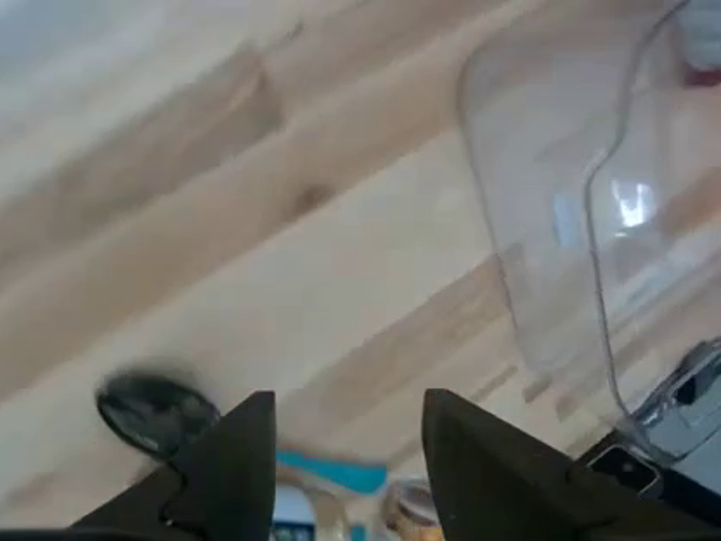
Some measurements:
<question>Copying the photo's arrangement of the black spoon at (155, 410) and the small jar at (409, 517) onto a shelf, which side would the small jar at (409, 517) occupy, right or left?
[a] left
[b] right</question>
<answer>b</answer>
<question>If you subtract the horizontal image position of the small jar at (409, 517) from that of the black spoon at (155, 410), measured from the left edge, is the result positive?
[a] yes
[b] no</question>
<answer>b</answer>
